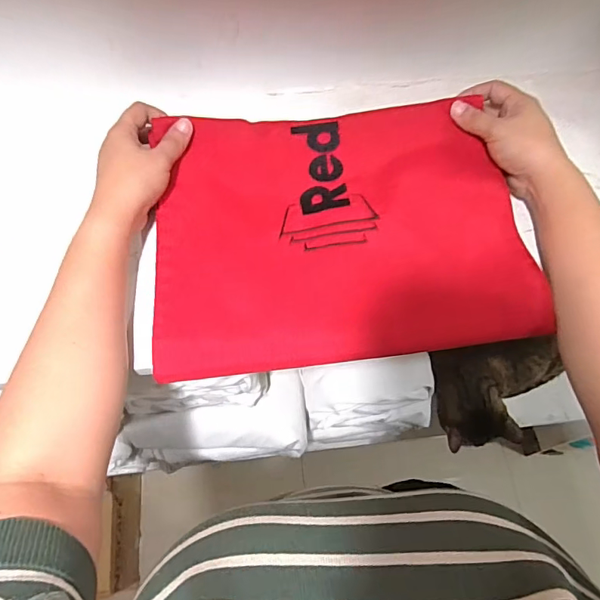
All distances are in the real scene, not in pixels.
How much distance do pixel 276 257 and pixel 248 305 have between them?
0.176ft

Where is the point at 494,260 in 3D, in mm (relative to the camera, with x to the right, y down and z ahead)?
(169, -34, 403)

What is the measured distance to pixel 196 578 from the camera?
0.248m

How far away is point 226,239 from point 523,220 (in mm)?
282

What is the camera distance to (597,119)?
1.633 ft

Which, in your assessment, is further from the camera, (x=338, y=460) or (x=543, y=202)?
(x=338, y=460)

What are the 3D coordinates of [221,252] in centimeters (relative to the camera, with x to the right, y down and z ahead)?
(-6.9, -4.3, 41.2)

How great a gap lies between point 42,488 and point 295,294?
8.75 inches

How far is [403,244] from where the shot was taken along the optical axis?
413mm

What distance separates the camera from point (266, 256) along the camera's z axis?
41.2 cm

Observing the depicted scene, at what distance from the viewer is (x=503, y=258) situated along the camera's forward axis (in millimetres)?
404

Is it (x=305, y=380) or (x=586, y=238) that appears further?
(x=305, y=380)

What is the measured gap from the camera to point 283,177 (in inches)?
17.28

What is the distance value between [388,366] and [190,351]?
13.46 inches

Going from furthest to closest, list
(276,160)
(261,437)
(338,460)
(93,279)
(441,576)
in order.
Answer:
(338,460)
(261,437)
(276,160)
(93,279)
(441,576)

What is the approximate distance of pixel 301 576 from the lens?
24.7cm

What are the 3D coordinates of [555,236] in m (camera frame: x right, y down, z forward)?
(0.212, -0.053, 0.385)

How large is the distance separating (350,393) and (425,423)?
16.5 centimetres

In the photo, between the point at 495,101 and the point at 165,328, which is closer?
the point at 165,328

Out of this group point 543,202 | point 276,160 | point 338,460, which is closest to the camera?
point 543,202

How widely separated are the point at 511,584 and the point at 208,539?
16.7 centimetres

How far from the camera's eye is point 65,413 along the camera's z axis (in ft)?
1.010

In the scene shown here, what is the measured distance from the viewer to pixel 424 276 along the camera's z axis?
399 mm
